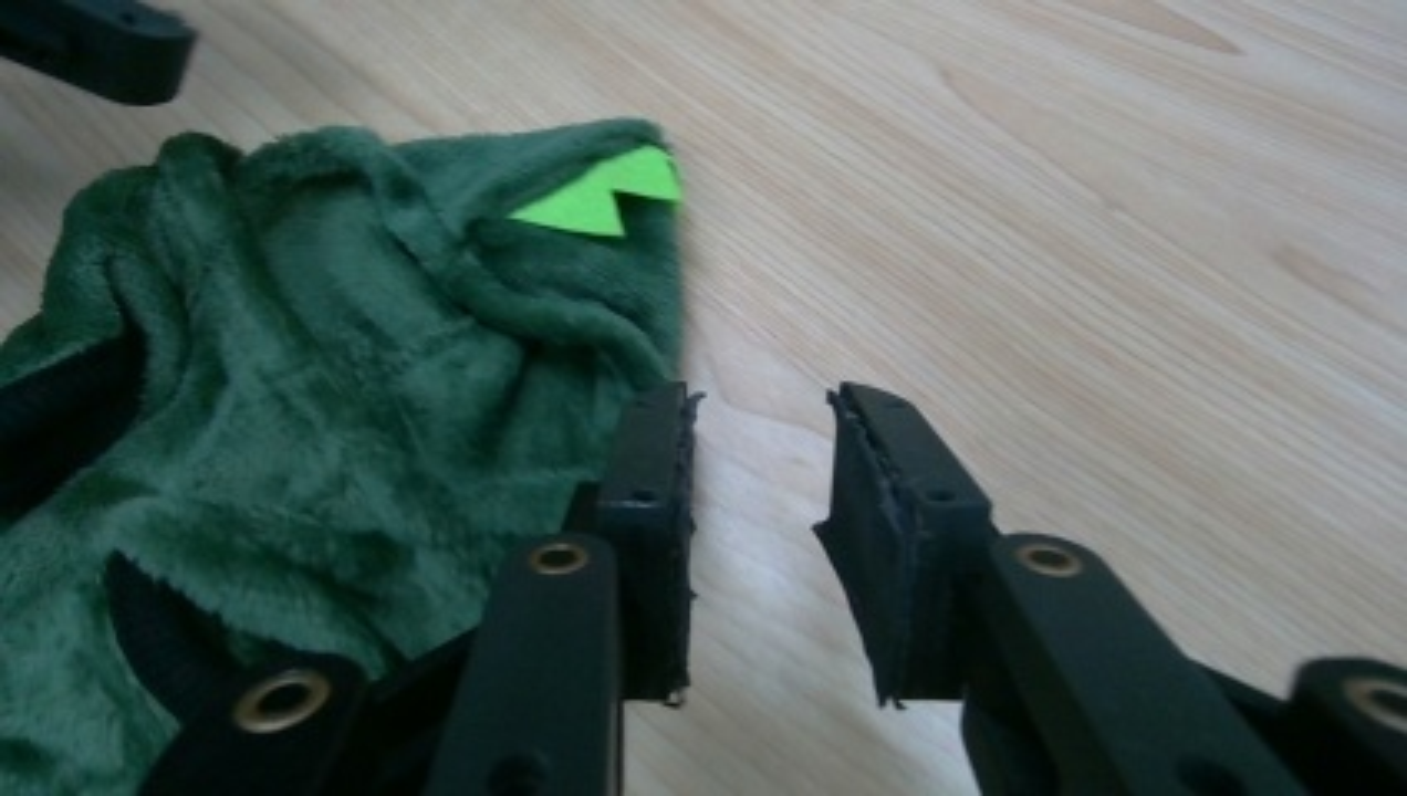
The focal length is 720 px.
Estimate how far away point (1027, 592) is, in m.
0.064
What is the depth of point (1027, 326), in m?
0.158
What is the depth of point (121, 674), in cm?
11.0
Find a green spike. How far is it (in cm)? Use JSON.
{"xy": [605, 190], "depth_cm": 16.0}
